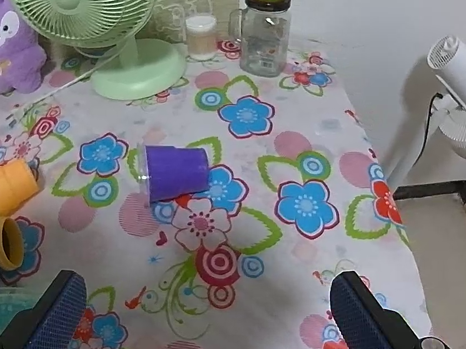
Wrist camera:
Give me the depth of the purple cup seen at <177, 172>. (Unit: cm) 38.5 cm
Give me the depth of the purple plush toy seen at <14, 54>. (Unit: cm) 52.4 cm
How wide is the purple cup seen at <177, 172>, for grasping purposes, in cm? 7.2 cm
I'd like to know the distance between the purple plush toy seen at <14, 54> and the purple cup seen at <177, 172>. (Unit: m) 0.415 m
